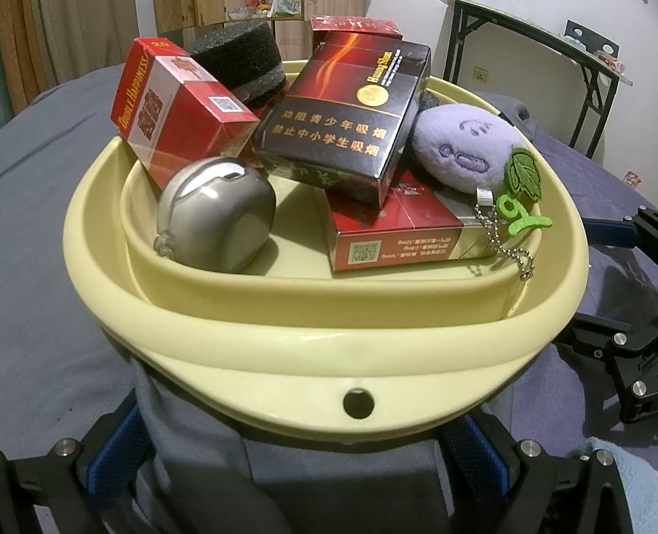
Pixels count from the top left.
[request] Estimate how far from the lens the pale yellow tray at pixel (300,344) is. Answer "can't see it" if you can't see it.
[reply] 2.6 inches
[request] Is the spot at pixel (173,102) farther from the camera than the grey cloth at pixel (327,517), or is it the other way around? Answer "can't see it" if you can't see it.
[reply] The spot at pixel (173,102)
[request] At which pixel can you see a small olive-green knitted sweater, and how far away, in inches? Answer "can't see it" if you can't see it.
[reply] can't see it
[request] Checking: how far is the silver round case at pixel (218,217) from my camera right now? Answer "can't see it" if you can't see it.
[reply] 3.7 inches
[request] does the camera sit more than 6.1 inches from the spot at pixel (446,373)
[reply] Nope
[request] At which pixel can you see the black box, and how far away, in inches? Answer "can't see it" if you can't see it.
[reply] (340,119), 4.6 inches
